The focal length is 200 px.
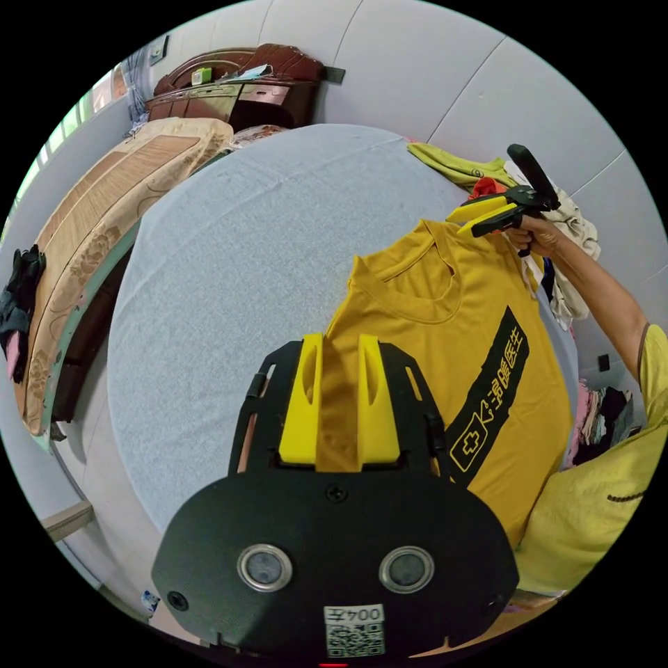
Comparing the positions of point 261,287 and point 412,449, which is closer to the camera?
point 412,449

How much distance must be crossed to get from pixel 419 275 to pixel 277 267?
0.17 meters

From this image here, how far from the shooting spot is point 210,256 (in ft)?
0.59

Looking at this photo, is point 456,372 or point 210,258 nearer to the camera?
point 210,258

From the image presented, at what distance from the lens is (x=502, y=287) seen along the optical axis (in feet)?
0.95

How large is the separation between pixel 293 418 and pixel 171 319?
18.1 centimetres

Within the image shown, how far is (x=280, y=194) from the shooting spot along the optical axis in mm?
220

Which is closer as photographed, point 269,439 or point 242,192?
point 269,439

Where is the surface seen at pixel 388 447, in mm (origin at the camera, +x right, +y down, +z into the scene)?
(18, 39, 63)

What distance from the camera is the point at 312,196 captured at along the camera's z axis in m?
0.23

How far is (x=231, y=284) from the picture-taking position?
0.18 meters

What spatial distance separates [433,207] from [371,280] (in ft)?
0.85

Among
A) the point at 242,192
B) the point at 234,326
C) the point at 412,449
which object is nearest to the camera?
the point at 412,449

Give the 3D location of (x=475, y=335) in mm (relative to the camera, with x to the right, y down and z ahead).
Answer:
(195, -7, 240)

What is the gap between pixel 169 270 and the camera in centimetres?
16.4

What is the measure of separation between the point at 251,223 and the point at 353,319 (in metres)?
0.17

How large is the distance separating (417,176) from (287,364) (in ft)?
1.55

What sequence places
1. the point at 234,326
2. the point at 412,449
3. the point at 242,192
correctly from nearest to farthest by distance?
the point at 412,449 → the point at 234,326 → the point at 242,192

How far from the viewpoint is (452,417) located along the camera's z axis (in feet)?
0.67

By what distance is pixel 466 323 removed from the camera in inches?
9.40

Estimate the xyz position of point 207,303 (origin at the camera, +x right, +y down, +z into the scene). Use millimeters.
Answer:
(-132, -37, 170)

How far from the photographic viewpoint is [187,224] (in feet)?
0.59

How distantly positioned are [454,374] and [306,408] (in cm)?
21.0
